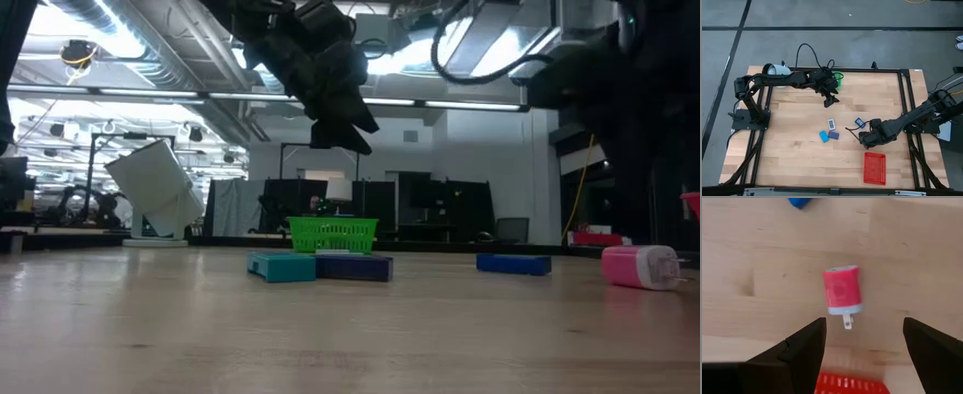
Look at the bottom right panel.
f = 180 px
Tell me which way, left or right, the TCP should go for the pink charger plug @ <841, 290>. Left.
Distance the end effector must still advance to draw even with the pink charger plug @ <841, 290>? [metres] 0.033 m.
